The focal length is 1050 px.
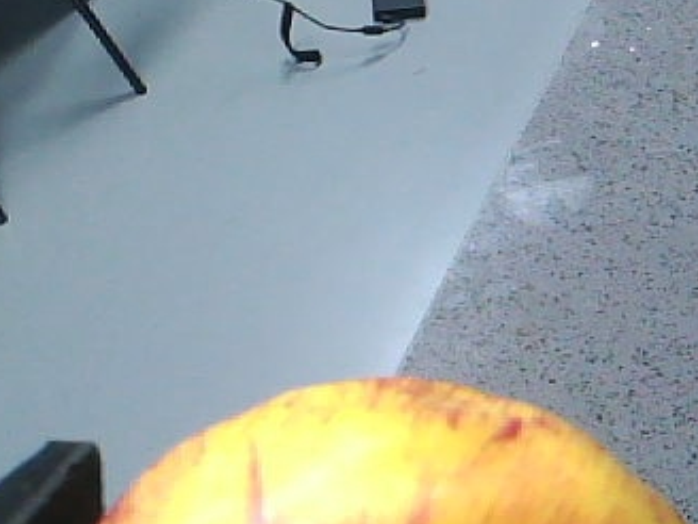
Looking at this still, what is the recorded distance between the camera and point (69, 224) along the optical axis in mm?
1752

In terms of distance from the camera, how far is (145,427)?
4.929ft

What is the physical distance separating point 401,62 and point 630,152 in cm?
136.1

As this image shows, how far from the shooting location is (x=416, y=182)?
1731mm

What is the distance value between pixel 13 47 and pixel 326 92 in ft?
2.045

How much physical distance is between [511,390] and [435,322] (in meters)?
0.055

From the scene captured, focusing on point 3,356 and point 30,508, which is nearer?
point 30,508

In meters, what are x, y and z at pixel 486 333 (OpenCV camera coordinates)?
(0.068, 0.036, 0.517)

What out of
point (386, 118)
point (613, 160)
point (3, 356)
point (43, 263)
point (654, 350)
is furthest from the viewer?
point (386, 118)

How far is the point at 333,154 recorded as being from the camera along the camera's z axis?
178.7 centimetres

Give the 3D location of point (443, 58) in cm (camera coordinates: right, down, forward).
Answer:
(17.2, -37.1, 190.6)

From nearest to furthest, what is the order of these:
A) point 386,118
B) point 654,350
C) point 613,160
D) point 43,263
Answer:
point 654,350 → point 613,160 → point 43,263 → point 386,118

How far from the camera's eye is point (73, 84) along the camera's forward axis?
196.2cm

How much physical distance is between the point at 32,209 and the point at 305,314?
520mm

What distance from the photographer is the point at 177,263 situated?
5.506 ft

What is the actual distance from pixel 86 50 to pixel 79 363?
2.326 ft

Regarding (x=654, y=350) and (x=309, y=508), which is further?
(x=654, y=350)

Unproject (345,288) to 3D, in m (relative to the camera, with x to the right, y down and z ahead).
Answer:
(-0.005, 0.041, 1.612)

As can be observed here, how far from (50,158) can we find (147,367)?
49.2cm

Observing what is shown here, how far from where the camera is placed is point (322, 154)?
1790 millimetres

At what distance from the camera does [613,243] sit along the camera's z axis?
54.4 cm

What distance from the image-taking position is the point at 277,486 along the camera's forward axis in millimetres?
94

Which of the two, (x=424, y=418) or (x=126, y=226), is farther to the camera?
(x=126, y=226)
